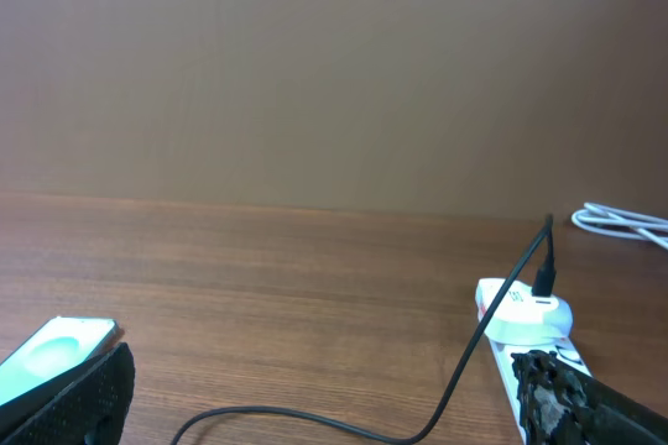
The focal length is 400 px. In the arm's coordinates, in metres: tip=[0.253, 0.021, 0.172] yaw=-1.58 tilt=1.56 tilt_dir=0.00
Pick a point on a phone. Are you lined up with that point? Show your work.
Phone: pixel (72, 339)
Where the gripper would land if lowered straight down: below the picture
Offset right in the picture ~ -0.225 m
Offset up in the picture ~ 0.201 m
Picture right, in the arm's axes = (cos(yaw), sin(yaw)) = (cos(-1.58), sin(-1.58)) = (-0.009, -1.000)
Picture up, in the arm's axes = (-sin(yaw), cos(yaw)) = (1.000, -0.009)
Move = offset right * picture right + offset up * picture up = -0.225 * (-0.009, -1.000) + 0.201 * (1.000, -0.009) = (0.203, 0.223) m
New position = tip + move = (0.253, 0.021) + (0.203, 0.223) = (0.456, 0.244) m
Distance to move = sqrt(0.203**2 + 0.223**2) = 0.302 m
Lined up (within 0.02 m)? 0.302 >= 0.02, so no
